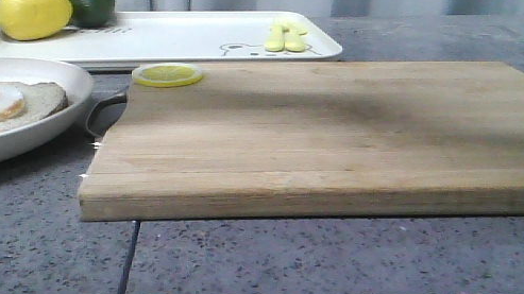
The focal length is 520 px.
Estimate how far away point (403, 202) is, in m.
0.26
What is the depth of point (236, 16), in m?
0.73
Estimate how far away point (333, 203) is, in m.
0.26
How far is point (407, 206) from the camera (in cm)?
25.9
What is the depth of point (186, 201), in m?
0.26
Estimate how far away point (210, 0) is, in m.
0.80
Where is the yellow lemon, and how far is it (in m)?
(30, 12), 0.586 m
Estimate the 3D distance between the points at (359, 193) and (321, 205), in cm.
1.9
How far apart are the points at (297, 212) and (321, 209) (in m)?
0.01
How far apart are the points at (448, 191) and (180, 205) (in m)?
0.13
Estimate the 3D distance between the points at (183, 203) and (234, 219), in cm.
2.6
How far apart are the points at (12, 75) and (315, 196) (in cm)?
30.1
